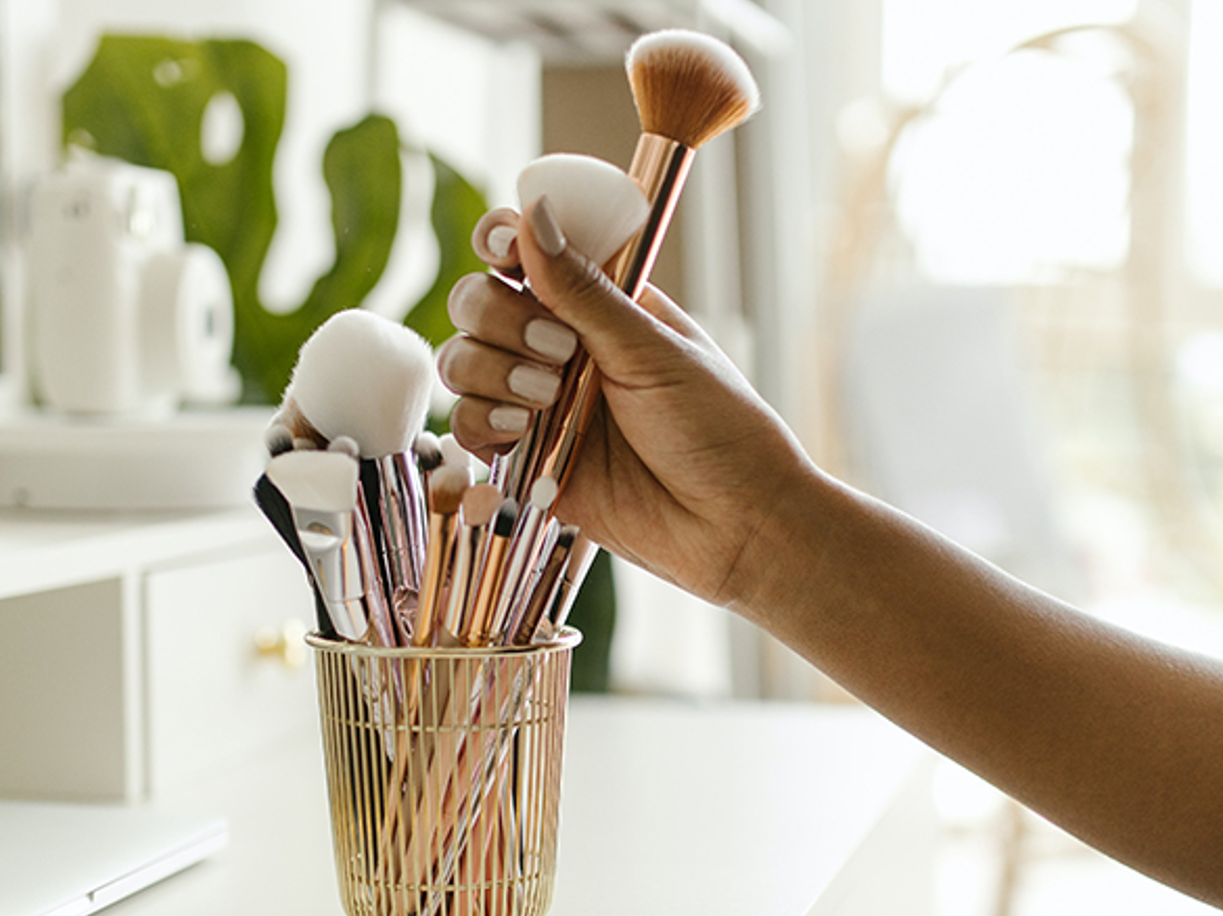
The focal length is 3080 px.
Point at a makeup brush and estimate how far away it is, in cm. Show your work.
Location: (661, 162)
Edge pixels: (521, 488), (707, 36)
Apparent span = √((707 − 521)² + (488 − 36)²) = 489 px
True span ≈ 16.0 cm
Distance from the camera = focal length × true span / apparent span = 3080 × 16.0 / 489 = 100.8 cm
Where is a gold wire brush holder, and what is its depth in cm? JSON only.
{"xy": [444, 789], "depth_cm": 101.8}
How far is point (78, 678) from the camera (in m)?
1.327
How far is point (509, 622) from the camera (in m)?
1.022
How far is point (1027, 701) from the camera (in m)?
1.115
